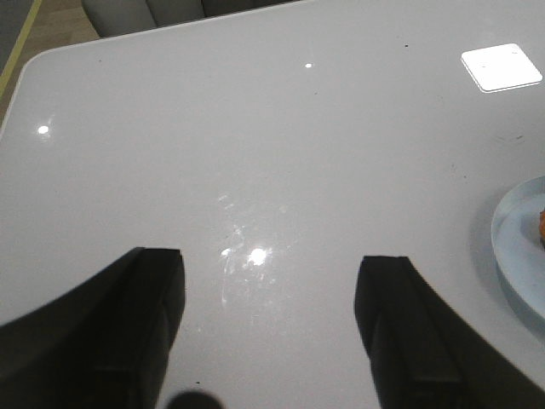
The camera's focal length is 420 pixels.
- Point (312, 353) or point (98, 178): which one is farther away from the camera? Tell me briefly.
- Looks like point (98, 178).
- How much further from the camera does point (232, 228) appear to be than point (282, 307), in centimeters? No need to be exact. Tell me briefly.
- That's about 6 cm.
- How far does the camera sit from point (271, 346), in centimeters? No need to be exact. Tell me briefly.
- Its depth is about 39 cm.
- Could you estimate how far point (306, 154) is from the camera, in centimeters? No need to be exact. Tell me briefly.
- That's 53 cm.
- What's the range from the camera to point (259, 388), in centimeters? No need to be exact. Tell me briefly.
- Looks like 37 cm.
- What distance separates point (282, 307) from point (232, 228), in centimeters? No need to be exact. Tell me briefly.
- 11 cm or so.
